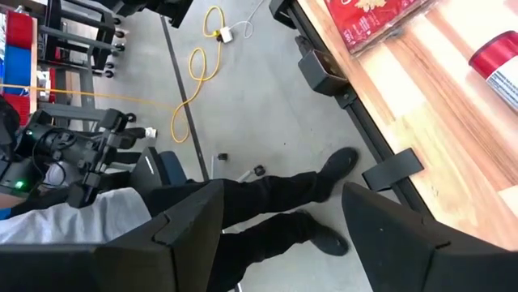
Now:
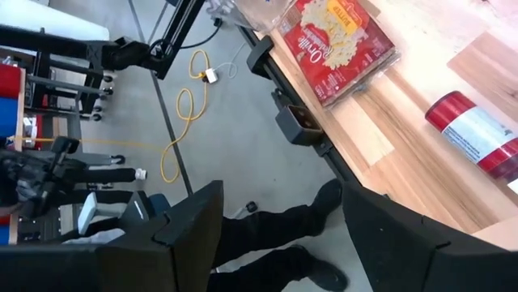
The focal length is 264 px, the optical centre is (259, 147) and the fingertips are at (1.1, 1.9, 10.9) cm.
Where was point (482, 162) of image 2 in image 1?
out of view
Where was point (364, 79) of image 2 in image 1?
[401, 23]
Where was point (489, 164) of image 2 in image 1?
out of view
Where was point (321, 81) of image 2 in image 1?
[352, 25]
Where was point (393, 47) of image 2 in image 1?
out of view
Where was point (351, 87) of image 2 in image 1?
[385, 31]
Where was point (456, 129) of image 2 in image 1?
[505, 74]
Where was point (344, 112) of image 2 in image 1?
[373, 60]
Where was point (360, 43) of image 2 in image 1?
out of view
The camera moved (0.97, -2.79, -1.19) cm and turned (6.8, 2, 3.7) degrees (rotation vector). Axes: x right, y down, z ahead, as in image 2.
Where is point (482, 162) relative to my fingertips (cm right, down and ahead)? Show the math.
Same point in image 1: out of view, so can't triangulate
Depth ≈ 21.2 cm
Right of the camera ≈ 18.2 cm
Down from the camera ≈ 1.2 cm
From the fingertips = (right, down, depth) - fingertips = (18.2, 1.2, 21.2) - (1.1, 1.9, 10.9) = (17.1, -0.7, 10.3) cm
Would closing now pinch that exact spot? no
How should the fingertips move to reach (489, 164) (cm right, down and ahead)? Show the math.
Same point in image 1: out of view, so can't triangulate
Depth ≈ 20.8 cm
Right of the camera ≈ 18.3 cm
Down from the camera ≈ 1.3 cm
From the fingertips = (right, down, depth) - fingertips = (18.3, 1.3, 20.8) - (1.1, 1.9, 10.9) = (17.2, -0.6, 9.9) cm
Would closing now pinch that exact spot? no
